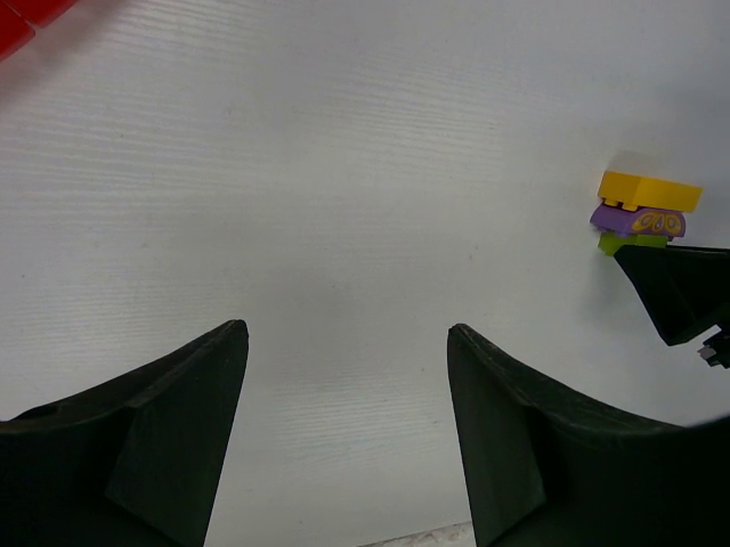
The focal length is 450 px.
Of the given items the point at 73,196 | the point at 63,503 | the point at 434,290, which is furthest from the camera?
the point at 434,290

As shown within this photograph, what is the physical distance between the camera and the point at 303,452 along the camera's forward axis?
32.6cm

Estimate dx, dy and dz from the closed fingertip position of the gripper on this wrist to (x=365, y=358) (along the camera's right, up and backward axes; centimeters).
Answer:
(0.9, -3.8, -16.5)

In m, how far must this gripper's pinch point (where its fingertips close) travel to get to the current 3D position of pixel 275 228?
0.131

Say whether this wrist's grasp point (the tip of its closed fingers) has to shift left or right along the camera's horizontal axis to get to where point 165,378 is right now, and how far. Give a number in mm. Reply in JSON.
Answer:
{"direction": "left", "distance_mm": 36}

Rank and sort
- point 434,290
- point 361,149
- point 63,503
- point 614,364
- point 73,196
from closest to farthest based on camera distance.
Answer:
1. point 63,503
2. point 73,196
3. point 361,149
4. point 434,290
5. point 614,364

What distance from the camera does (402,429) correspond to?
0.349m

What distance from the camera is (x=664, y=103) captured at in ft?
1.062

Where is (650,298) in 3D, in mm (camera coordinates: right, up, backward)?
(198, -12, -301)

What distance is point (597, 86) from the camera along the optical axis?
0.301m

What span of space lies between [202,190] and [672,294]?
11.80 inches

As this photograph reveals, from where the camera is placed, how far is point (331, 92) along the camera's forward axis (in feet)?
0.813

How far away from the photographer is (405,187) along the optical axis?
11.07 inches

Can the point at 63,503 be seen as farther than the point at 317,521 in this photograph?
No

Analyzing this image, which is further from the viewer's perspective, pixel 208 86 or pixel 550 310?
pixel 550 310

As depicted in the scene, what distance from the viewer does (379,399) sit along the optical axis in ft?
1.088

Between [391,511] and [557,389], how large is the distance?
13.21 inches

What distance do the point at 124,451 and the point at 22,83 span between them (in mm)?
211

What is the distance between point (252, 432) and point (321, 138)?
7.87 inches

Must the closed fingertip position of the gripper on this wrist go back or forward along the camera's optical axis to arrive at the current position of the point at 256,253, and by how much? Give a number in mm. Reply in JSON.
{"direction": "forward", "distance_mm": 115}

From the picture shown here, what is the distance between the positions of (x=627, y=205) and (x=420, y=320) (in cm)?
16.7

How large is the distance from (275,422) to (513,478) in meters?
0.250

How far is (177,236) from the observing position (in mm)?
247

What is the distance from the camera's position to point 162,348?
0.872 ft

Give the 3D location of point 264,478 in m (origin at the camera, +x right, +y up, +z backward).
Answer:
(-0.070, -0.143, -0.322)

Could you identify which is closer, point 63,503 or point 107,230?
point 63,503

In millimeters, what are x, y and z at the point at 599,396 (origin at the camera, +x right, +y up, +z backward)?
(224, -108, -414)
